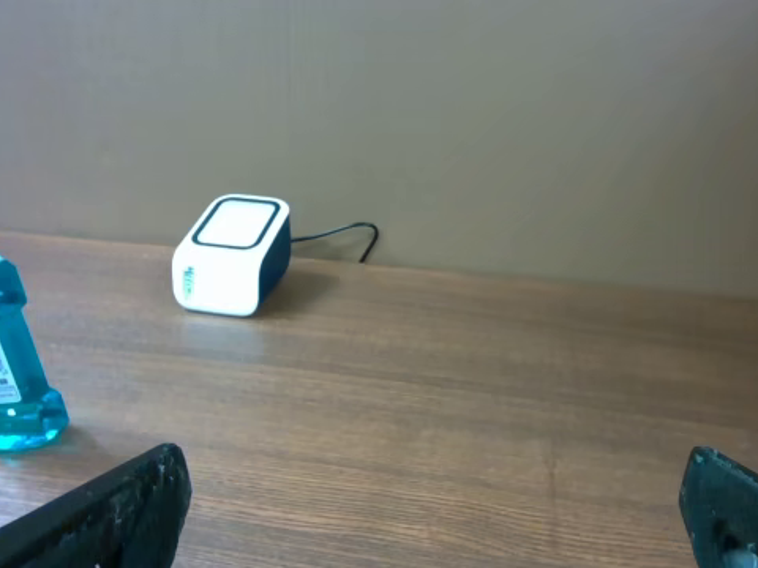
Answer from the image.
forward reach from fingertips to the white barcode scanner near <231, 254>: 38.7 cm
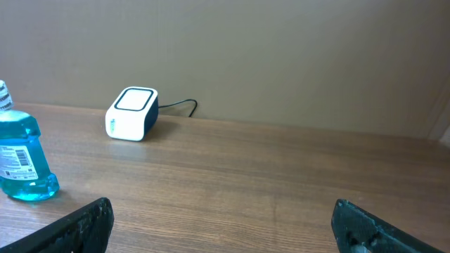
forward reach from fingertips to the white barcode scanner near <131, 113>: 38.7 cm
